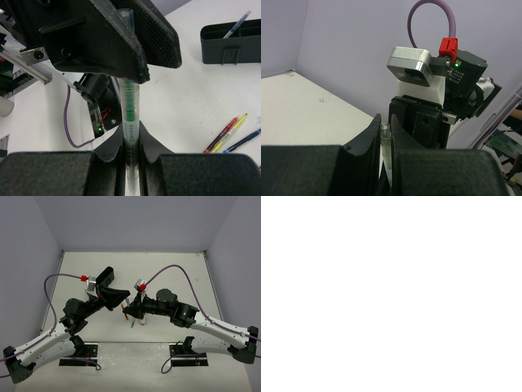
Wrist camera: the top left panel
Give me the side offset to the blue pen seen at (244, 139), measured from the fingertips. Measure in centimetres.
Answer:
Right by 24.5cm
I need to center on the yellow pen seen at (239, 122). Shift left or right?
Answer:
Right
Give me the fingertip distance to the red pen seen at (222, 134). Measure in centimetres.
Answer:
Around 31.1cm
How much farther forward along the approach axis is the yellow pen seen at (239, 122) than the fingertips? Measure in centimetres.
Answer:
Around 11.7cm
Tell me the sideways distance I'd have to cover to line up with the black organiser tray seen at (228, 46). Measure in centimetres.
Answer:
Right by 23.5cm
Is the green core seen at (131, 106) inside 3cm of the manipulator's finger tips? (yes/no)
Answer:
No
